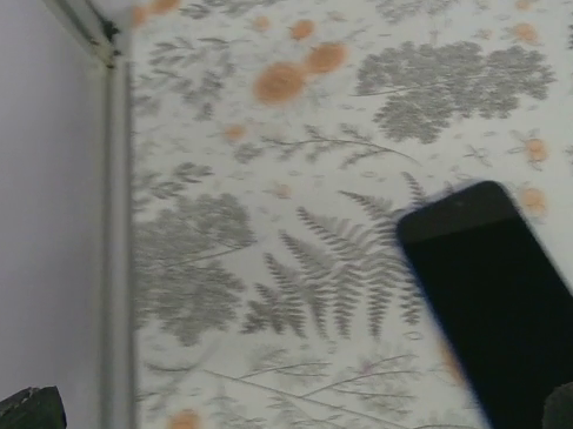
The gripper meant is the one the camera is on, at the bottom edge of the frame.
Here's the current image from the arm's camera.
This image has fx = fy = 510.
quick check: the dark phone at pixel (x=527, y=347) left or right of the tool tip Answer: Right.
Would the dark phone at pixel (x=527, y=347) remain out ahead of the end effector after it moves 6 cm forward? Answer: Yep.
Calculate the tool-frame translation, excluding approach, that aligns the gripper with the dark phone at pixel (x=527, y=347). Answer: Right: 11.8 cm, down: 9.4 cm.
